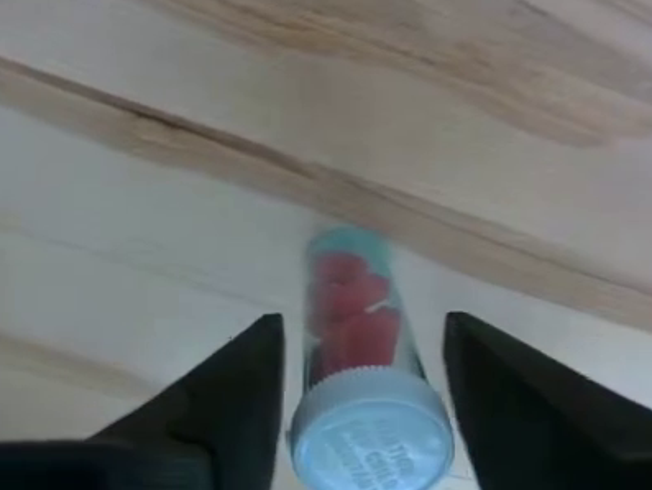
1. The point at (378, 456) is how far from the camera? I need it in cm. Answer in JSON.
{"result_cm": 8.4}
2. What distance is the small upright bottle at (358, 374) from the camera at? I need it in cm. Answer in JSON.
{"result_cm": 8.3}
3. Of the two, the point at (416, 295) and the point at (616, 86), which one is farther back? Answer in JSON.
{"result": "point at (416, 295)"}
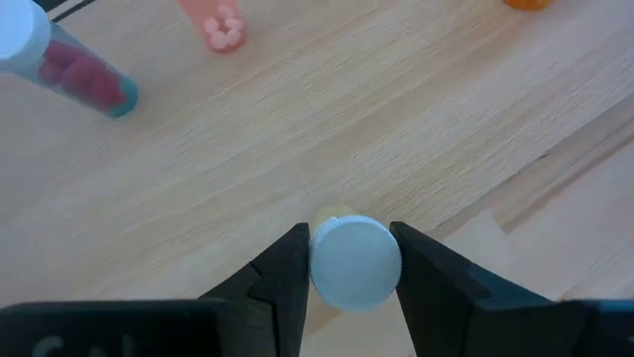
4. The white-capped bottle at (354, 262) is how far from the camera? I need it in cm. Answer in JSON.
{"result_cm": 8.8}
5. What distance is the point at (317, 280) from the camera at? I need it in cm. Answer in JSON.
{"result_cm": 8.8}
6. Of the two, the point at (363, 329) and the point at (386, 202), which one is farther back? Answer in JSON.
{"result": "point at (363, 329)"}
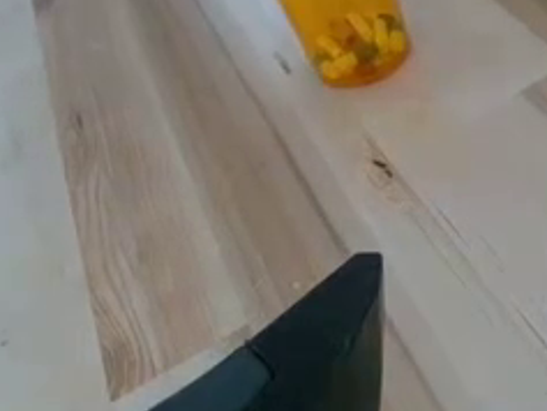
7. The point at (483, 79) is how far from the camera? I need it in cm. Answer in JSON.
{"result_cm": 25.3}
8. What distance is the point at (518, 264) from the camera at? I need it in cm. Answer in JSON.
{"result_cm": 20.2}
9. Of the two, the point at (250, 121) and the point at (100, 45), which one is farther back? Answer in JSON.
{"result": "point at (100, 45)"}
